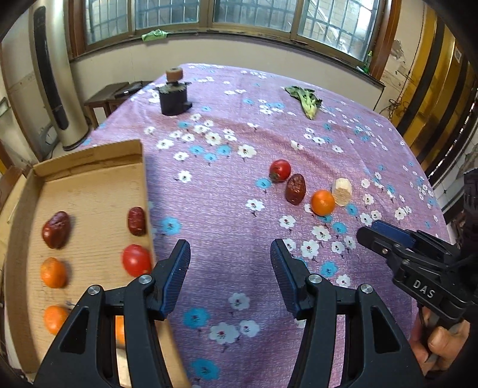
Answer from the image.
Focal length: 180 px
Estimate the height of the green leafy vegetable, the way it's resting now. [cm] 2.5 cm.
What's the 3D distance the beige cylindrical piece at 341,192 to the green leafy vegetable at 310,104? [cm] 28.1 cm.
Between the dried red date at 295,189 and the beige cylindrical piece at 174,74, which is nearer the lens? The dried red date.
